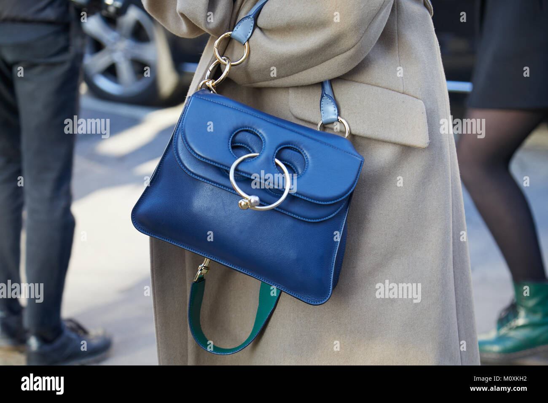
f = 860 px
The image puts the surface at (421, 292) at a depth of 1107 millimetres.
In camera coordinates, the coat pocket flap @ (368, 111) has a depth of 1079 millimetres.
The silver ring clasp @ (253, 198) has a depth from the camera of 1010 millimetres.
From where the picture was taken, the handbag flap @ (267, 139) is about 1026 millimetres away.
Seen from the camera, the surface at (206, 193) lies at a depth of 1047 millimetres.
